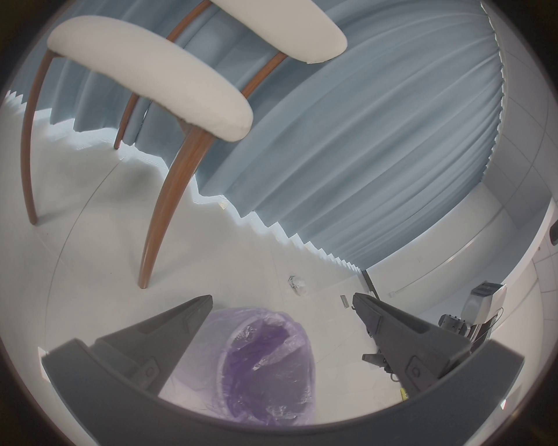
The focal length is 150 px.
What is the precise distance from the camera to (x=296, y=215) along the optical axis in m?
0.934

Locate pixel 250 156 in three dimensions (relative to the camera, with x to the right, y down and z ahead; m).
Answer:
(-0.117, -0.276, 0.589)

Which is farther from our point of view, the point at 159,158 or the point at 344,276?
the point at 344,276

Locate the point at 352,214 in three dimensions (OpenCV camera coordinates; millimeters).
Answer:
(514, -65, 986)

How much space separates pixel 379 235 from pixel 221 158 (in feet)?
5.181

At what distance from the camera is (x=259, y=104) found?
434 mm

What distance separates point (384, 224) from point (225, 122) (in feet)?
5.041

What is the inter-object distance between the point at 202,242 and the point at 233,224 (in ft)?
0.711

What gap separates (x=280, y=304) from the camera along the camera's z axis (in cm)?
63.0

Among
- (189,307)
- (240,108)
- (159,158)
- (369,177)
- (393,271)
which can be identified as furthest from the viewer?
(393,271)

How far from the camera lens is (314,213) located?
892mm

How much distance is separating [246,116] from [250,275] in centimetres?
58.5

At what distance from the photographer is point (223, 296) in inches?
18.06

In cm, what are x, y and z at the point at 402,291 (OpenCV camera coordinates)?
(199.3, 109.2, 187.1)

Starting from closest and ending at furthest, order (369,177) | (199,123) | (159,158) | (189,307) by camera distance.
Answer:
(189,307) < (199,123) < (159,158) < (369,177)

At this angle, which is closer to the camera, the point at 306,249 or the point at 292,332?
the point at 292,332

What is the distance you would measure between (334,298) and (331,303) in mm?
97

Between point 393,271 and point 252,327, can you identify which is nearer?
point 252,327

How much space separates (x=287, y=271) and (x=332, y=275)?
0.682 meters

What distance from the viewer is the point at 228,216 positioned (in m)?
0.715

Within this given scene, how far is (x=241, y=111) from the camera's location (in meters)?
0.126

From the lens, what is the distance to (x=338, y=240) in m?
1.277

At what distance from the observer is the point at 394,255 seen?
2113 millimetres
